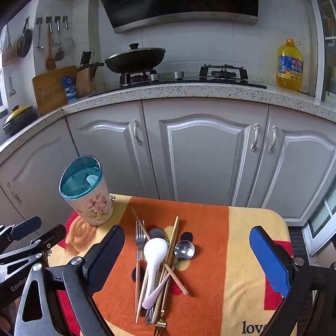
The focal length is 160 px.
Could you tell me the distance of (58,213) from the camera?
0.661 metres

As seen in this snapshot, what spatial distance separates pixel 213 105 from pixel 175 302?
53.7 centimetres

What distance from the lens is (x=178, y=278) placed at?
0.796 ft

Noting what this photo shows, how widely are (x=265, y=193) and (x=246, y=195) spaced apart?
0.311ft

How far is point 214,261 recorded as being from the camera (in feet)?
0.855

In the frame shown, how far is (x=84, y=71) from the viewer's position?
82.1cm

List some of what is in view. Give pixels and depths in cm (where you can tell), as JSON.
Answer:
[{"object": "white ceramic spoon", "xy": [154, 254], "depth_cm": 26.2}, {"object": "gold fork", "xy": [160, 324]}, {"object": "holder", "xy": [87, 191], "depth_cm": 30.1}, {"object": "metal spoon", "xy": [184, 250], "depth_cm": 27.2}, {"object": "silver fork", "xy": [139, 236], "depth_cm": 32.8}]

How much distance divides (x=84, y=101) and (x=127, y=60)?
0.888 feet

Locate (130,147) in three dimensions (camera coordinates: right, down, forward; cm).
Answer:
(-16.5, -8.9, 67.9)

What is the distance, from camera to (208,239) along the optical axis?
0.994ft

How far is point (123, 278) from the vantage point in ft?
0.819

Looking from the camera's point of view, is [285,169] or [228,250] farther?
[285,169]

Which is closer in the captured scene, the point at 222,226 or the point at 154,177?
the point at 222,226

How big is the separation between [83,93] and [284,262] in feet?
4.026

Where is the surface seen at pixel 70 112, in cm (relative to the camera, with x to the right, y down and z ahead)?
(-46.6, -26.9, 62.2)

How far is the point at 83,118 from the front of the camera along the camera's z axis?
64.7cm

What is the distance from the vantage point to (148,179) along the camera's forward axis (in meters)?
0.763

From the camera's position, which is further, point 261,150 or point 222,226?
point 261,150
